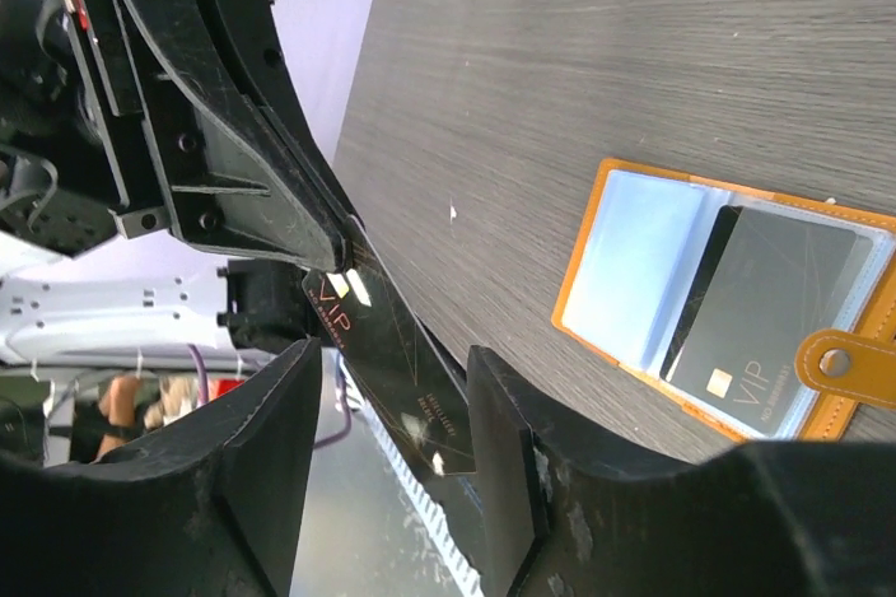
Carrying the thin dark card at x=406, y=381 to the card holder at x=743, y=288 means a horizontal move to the right in the frame.
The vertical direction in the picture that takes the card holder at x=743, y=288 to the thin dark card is down.
